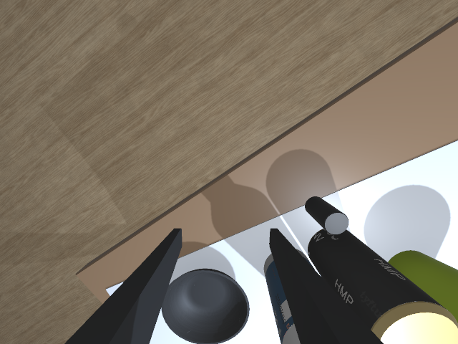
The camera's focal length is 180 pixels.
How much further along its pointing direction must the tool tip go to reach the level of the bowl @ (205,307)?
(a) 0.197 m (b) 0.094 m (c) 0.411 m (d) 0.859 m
(b) 0.094 m
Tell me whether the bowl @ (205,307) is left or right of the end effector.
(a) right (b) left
(b) left
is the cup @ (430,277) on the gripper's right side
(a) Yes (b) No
(a) Yes
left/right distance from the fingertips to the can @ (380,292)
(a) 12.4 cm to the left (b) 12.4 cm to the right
(b) 12.4 cm to the right
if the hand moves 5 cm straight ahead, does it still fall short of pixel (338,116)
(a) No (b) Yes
(b) Yes
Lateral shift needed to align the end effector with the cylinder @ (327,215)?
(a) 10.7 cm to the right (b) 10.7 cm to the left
(a) 10.7 cm to the right
